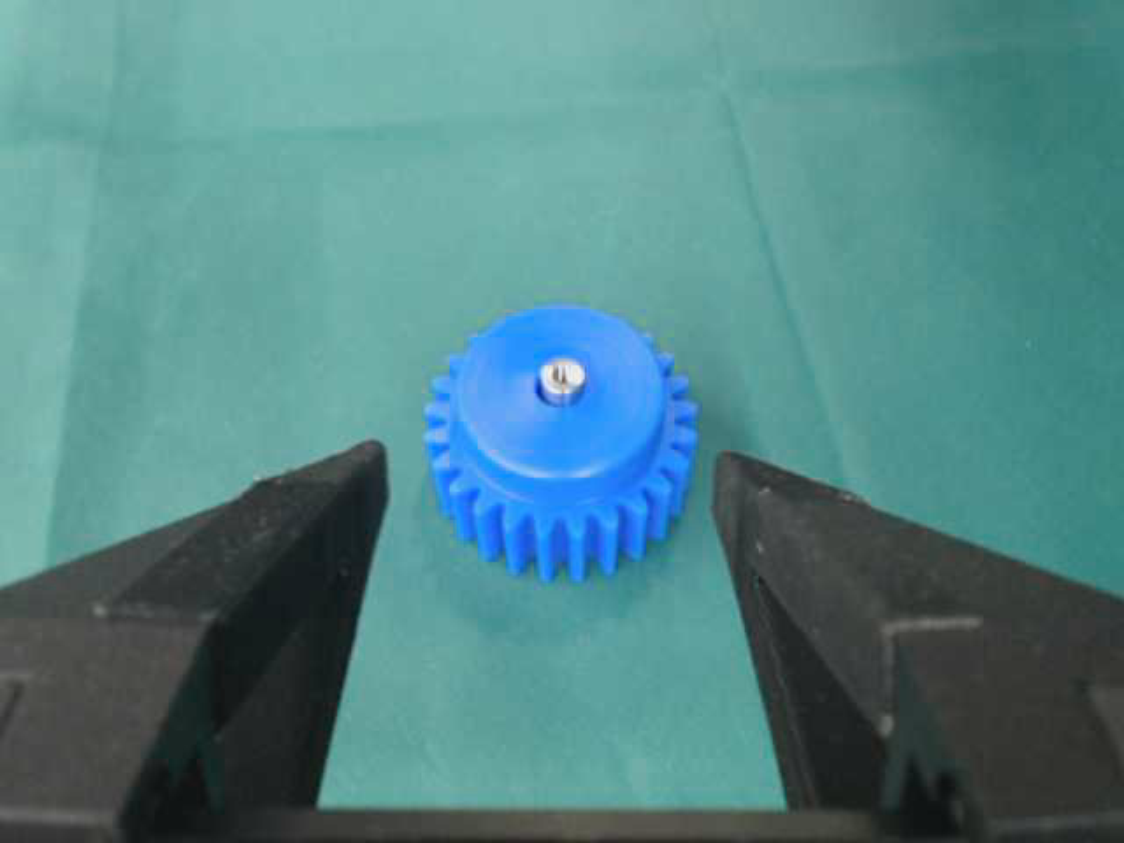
Planning a pinch grasp: is the gear narrower than the 20 centimetres finger gap?
yep
Depth of the gear from the viewer? Report lengths in cm.
about 30.9 centimetres
